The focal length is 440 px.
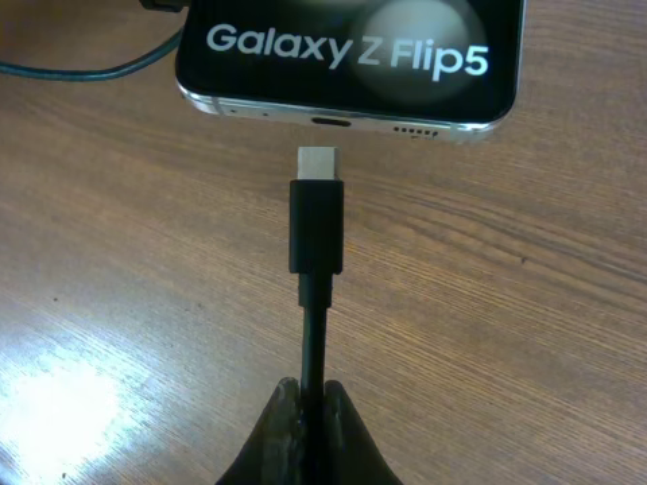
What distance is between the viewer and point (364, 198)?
1.071ft

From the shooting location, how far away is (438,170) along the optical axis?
31.5 centimetres

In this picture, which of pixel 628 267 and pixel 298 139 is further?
pixel 298 139

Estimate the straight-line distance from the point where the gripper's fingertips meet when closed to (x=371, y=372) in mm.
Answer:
201

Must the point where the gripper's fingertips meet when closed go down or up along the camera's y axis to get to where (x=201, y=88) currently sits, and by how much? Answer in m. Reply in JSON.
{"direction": "up", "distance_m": 0.066}

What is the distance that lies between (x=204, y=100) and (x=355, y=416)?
6.8 cm

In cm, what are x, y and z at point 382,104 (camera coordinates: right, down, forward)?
(1.1, -2.6, 8.4)

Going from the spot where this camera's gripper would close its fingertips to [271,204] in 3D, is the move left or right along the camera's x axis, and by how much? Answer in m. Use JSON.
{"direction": "left", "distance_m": 0.040}

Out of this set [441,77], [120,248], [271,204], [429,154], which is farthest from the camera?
[120,248]

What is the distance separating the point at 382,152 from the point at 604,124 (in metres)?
0.148

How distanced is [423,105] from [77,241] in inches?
16.06

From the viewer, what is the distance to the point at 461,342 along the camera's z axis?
0.903 feet

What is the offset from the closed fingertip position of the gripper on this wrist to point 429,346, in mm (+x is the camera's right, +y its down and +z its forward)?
(69, 32, 186)

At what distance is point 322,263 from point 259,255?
25.5cm

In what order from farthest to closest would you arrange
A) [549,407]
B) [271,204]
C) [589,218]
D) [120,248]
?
[120,248], [271,204], [589,218], [549,407]

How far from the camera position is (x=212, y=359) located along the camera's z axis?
1.067ft

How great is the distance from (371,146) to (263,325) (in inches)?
6.24

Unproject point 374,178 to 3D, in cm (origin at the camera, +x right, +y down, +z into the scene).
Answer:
(3.8, -4.8, 32.9)

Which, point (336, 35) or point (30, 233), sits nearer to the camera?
point (336, 35)

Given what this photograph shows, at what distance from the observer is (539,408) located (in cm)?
25.2

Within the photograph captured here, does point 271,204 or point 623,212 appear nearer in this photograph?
point 623,212

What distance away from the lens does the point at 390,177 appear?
32.5cm

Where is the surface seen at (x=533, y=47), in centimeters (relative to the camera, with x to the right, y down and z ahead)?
(15.4, -14.3, 32.1)

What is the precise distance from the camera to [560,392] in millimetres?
251

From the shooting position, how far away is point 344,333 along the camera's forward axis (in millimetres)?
300

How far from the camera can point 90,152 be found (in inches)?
17.20

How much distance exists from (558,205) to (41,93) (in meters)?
0.543
